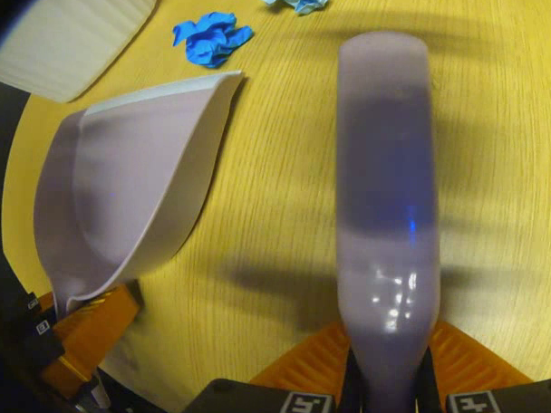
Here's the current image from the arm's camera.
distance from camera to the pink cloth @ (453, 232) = Not visible.
depth to the dark blue ball @ (210, 38) = 15.9 centimeters.
direct distance the surface at (456, 342)–the lilac broom @ (385, 180) = 8.3 centimeters.
